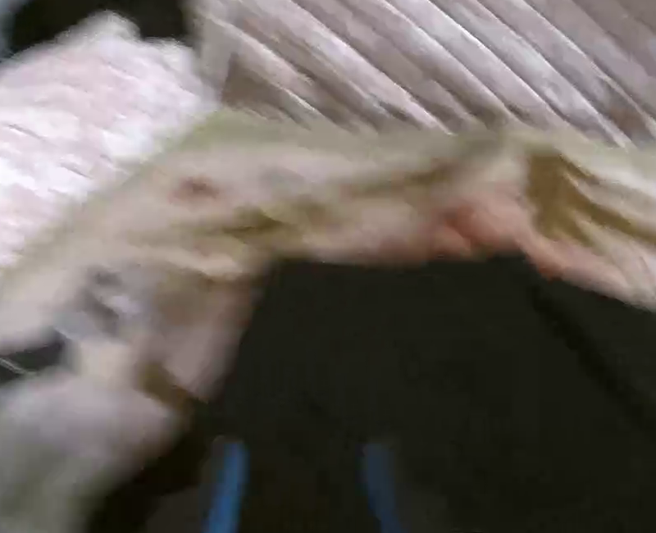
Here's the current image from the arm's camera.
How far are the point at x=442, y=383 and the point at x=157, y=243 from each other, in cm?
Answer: 26.2
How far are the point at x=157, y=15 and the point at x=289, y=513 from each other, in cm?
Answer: 60.3
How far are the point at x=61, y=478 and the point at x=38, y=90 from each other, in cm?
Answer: 40.9
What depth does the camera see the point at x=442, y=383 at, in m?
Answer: 0.194
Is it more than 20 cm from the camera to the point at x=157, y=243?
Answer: yes
